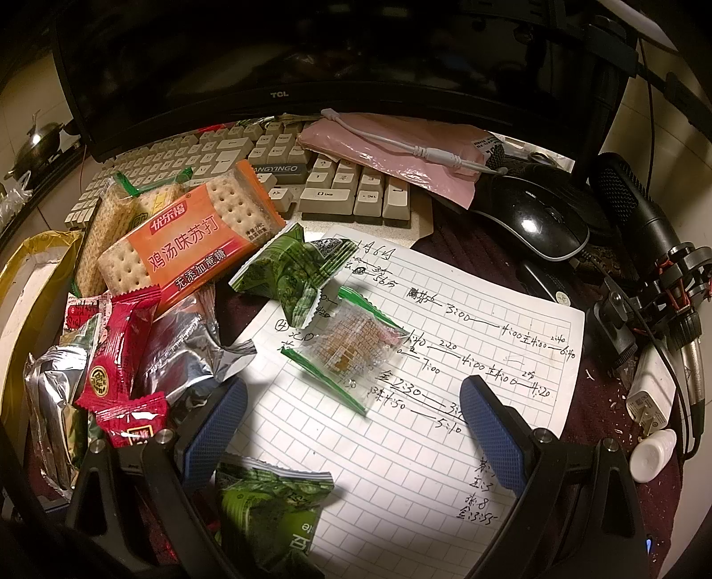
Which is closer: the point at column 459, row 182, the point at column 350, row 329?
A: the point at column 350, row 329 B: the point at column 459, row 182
A: the point at column 350, row 329
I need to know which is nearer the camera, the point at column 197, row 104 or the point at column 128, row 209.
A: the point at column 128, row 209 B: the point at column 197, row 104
A: the point at column 128, row 209
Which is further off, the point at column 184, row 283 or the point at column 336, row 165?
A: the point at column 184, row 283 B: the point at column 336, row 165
B: the point at column 336, row 165
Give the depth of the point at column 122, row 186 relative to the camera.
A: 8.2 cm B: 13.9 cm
B: 13.9 cm
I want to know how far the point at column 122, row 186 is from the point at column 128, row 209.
2.7 cm
